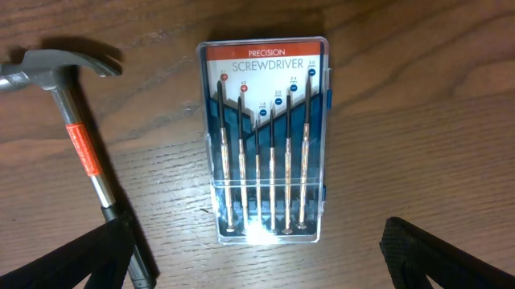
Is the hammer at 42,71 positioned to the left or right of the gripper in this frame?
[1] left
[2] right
1
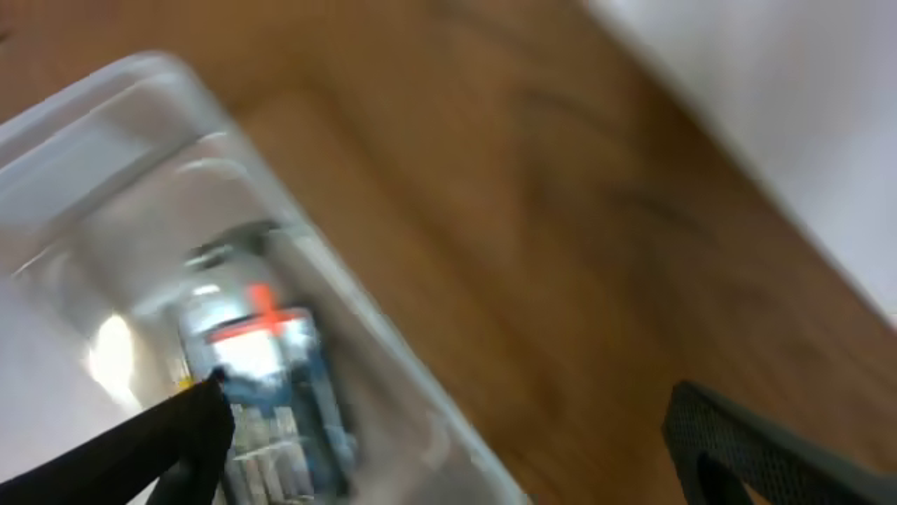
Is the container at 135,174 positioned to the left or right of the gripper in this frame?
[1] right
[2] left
2
